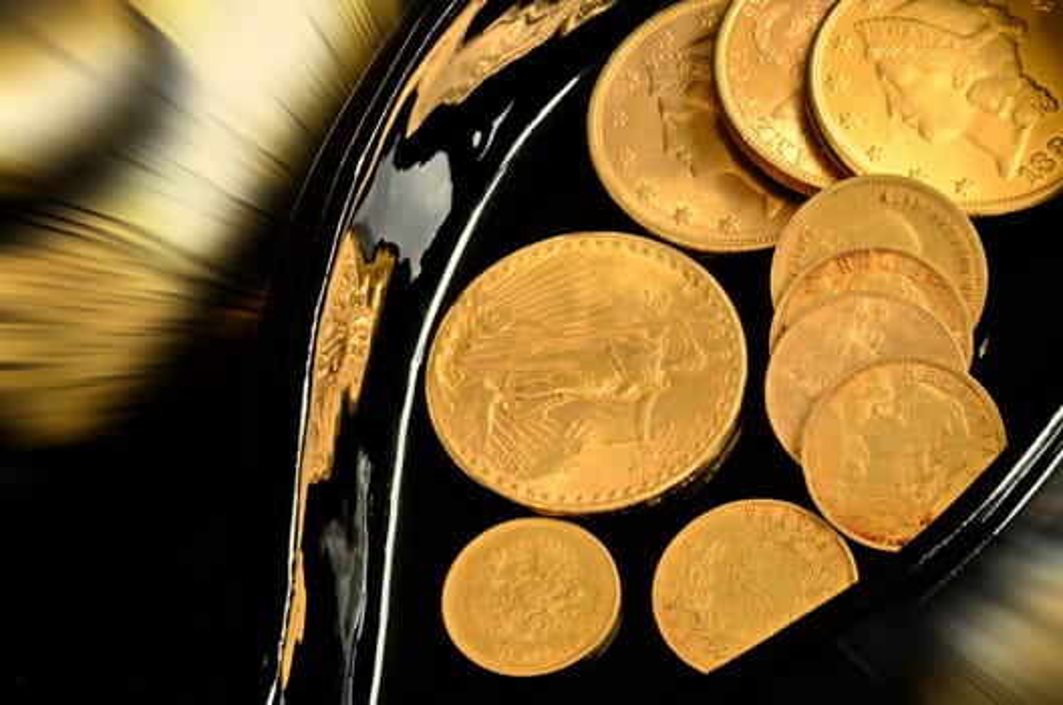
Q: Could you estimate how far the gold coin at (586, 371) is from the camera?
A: around 194 millimetres
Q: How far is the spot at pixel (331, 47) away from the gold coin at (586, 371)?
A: around 44 millimetres
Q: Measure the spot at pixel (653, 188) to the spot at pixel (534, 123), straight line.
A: around 17 millimetres
